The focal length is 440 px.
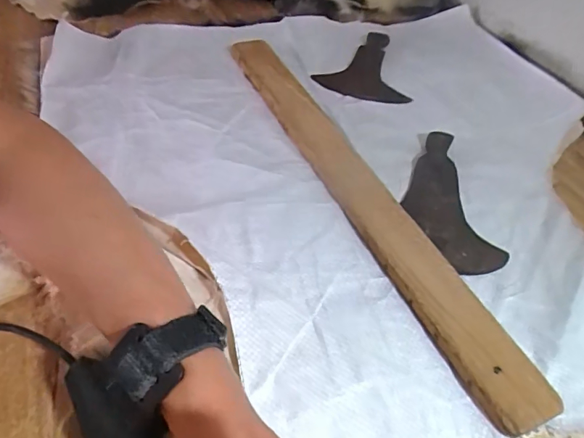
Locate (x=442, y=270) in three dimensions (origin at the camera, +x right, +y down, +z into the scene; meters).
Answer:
(0.114, 0.039, 0.340)

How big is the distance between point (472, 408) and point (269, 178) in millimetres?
236

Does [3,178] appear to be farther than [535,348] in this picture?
No

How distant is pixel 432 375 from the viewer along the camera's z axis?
297 mm

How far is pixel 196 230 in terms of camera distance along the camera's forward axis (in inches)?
13.52

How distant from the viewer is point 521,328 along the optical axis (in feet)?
1.081

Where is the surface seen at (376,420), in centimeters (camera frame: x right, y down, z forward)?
(5.1, 12.2, 27.4)

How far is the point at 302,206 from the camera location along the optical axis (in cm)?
38.3

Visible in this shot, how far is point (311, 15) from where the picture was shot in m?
0.597

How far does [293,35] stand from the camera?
58.0cm

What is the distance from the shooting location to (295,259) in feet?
1.143

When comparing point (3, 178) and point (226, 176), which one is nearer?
point (3, 178)

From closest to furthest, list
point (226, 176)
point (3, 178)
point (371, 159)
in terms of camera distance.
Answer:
point (3, 178) < point (226, 176) < point (371, 159)

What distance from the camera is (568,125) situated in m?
0.492

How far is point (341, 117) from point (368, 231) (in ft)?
0.546

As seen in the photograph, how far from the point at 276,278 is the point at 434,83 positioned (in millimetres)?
356

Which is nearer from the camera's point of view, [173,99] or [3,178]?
[3,178]

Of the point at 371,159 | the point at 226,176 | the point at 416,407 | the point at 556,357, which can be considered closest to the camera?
the point at 416,407

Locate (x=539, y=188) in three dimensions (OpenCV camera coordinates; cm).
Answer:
(23.6, -3.0, 42.6)

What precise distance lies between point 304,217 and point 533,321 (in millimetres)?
190

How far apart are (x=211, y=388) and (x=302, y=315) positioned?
0.367 ft

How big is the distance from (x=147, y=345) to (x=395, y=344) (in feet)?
0.564

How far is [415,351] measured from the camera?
0.308 metres
